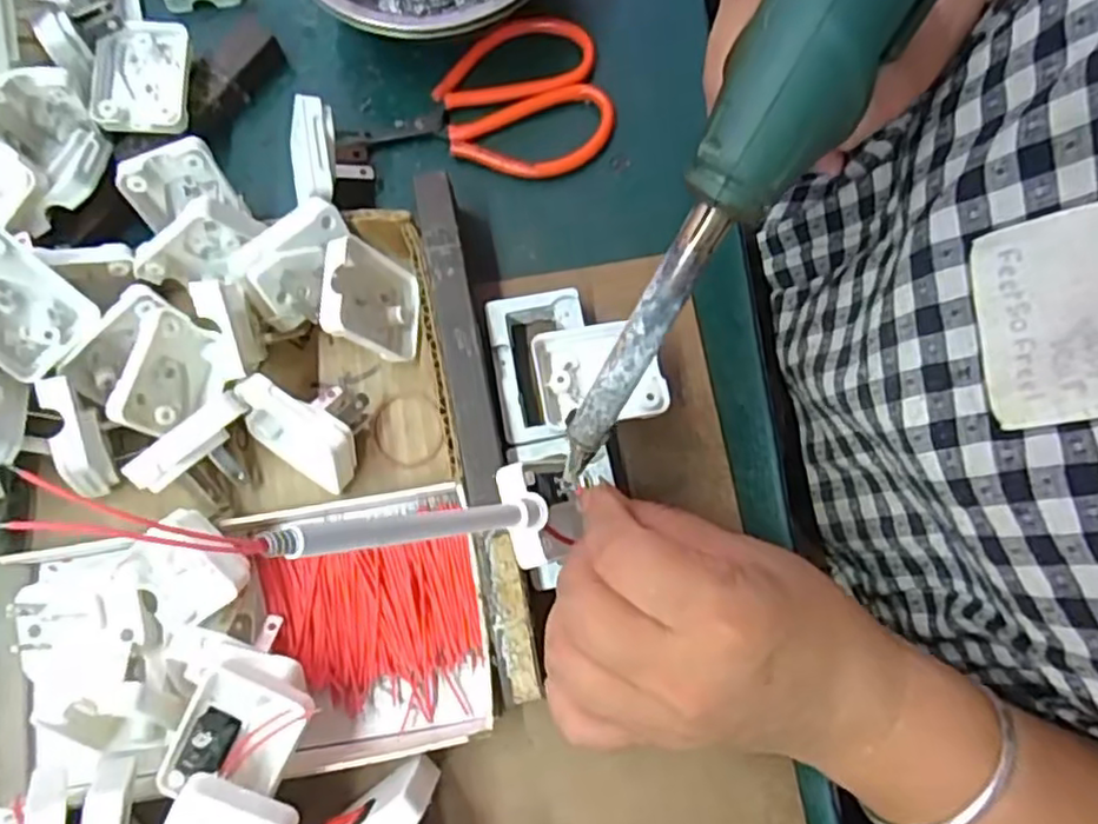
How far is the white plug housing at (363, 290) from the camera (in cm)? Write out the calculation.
Edge pixels: (330, 242), (414, 359)
Actual span: about 5.8 cm
Apparent span = sqrt((414 - 330)^2 + (359 - 242)^2) = 144 px
Focal length: about 760 px
Depth = focal length * actual span / apparent span = 760 * 5.8 / 144 = 30.6 cm
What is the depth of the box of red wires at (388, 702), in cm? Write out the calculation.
Edge pixels: (350, 499), (397, 759)
Actual span: about 10.1 cm
Apparent span = sqrt((397 - 350)^2 + (759 - 499)^2) = 264 px
Depth = focal length * actual span / apparent span = 760 * 10.1 / 264 = 29.1 cm
